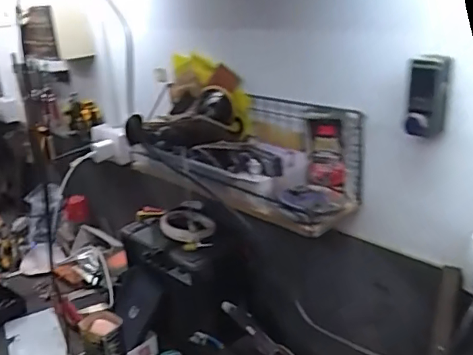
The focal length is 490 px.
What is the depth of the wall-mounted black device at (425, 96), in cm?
58.9
